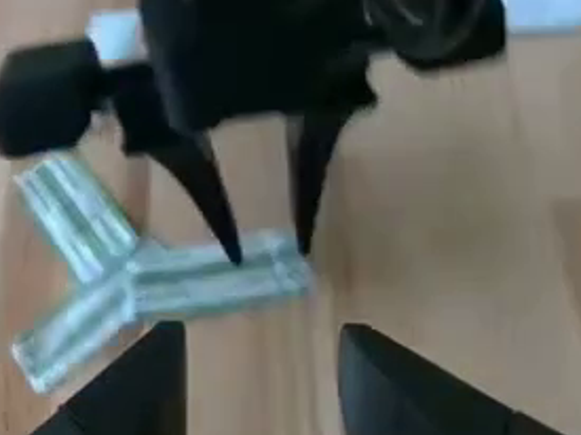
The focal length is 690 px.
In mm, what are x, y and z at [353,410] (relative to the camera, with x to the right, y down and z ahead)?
(9, 28, 98)

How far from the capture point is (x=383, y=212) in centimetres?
32.0

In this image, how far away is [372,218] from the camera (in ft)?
1.049

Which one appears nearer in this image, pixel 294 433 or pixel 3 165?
pixel 294 433

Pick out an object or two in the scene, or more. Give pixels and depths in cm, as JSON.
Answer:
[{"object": "green-striped packet", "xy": [199, 286], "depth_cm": 32.0}]

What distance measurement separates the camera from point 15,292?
1.119ft

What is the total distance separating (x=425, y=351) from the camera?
11.28 inches

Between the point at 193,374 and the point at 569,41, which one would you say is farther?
the point at 569,41

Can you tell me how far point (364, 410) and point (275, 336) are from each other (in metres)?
0.211

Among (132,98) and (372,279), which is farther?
(372,279)

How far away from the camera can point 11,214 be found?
36.6cm

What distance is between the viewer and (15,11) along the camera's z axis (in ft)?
1.472

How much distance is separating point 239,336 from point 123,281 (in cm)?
6.7

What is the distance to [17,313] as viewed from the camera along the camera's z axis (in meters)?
0.335

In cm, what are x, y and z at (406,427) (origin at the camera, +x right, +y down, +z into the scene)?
(1.3, 2.4, 8.0)

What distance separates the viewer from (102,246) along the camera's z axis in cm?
34.1

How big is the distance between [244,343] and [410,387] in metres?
0.227

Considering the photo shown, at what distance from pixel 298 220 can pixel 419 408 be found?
8.60 inches
